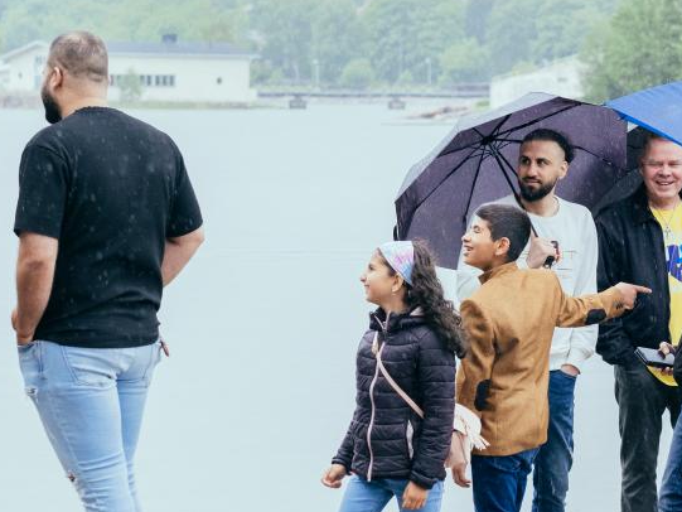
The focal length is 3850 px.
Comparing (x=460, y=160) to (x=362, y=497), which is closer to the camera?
(x=362, y=497)

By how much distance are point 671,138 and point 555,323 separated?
0.64 m

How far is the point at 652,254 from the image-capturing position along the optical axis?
42.1ft

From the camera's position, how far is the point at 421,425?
34.5 ft

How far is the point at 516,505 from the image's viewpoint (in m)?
11.1

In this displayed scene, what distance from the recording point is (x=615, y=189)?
42.6 feet

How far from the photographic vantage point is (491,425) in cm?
1094

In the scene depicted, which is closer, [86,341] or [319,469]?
[86,341]

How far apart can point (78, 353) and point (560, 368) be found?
115 inches

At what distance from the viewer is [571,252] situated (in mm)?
12388

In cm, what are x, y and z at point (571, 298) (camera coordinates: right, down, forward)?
(68, 12, 1133)

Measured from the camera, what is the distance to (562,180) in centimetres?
1303

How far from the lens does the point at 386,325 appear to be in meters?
10.6

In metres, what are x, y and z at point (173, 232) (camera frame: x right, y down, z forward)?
(-0.45, -0.06, 10.46)

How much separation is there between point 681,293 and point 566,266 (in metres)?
0.71

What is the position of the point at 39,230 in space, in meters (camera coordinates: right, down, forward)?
(-0.76, -0.07, 9.79)

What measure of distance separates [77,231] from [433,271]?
3.71ft

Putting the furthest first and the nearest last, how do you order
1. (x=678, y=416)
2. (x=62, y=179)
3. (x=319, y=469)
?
(x=319, y=469)
(x=678, y=416)
(x=62, y=179)

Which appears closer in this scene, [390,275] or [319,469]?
[390,275]

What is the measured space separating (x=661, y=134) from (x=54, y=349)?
240 centimetres

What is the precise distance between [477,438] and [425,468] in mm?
374

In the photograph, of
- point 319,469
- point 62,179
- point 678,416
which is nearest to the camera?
point 62,179

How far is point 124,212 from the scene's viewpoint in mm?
10004
